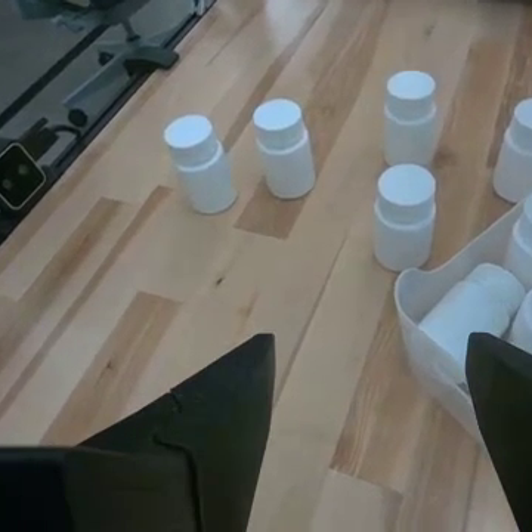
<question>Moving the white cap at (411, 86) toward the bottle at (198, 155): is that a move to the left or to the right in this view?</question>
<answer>left</answer>
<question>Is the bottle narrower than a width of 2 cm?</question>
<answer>no</answer>
